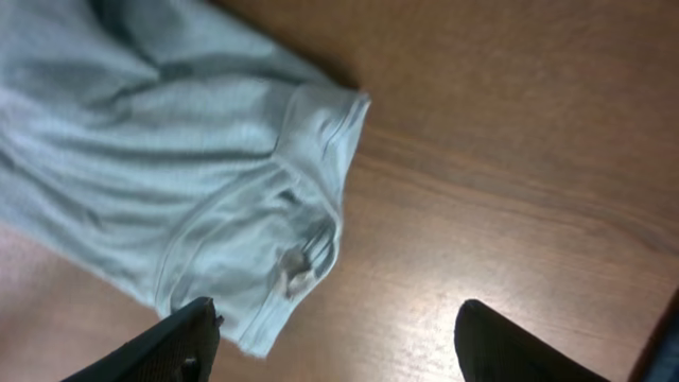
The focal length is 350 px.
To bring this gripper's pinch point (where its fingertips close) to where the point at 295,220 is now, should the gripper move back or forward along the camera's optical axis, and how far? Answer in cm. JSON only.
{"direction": "forward", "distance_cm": 13.5}

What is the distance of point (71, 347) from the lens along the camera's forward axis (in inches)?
10.73

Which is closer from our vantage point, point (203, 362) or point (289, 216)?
point (203, 362)

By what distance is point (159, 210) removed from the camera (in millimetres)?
234

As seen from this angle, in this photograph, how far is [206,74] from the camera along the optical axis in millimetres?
218

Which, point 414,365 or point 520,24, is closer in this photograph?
point 520,24

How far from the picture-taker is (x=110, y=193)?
23.3 centimetres

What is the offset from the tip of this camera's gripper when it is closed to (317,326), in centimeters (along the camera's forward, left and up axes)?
(16.3, 1.4, -6.7)

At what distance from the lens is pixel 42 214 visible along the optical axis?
23.9 centimetres

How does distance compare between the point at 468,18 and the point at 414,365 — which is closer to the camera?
the point at 468,18

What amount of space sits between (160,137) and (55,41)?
0.281 ft

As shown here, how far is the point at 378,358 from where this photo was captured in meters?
0.261

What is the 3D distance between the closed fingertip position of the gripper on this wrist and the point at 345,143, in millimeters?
135

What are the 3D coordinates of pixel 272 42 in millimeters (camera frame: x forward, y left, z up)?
(215, 40, 92)

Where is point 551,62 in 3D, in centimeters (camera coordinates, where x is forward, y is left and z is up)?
(21.2, -13.4, 8.0)

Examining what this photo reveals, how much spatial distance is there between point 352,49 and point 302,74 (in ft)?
0.115

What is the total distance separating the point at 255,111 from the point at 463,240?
16.4 cm

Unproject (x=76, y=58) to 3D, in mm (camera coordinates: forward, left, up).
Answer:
(216, 165, 83)

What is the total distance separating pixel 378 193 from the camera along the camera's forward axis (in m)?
0.234

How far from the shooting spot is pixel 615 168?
224mm

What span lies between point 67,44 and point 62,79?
22mm

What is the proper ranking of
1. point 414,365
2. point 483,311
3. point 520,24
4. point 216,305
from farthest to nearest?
point 414,365, point 216,305, point 520,24, point 483,311

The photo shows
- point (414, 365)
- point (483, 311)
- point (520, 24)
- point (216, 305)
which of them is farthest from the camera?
point (414, 365)

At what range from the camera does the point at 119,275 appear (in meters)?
0.246

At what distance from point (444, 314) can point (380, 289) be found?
51mm

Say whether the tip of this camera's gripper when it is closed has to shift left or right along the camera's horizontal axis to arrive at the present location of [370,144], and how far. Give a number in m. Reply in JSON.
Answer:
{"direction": "right", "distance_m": 0.023}

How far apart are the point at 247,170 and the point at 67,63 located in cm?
13.3
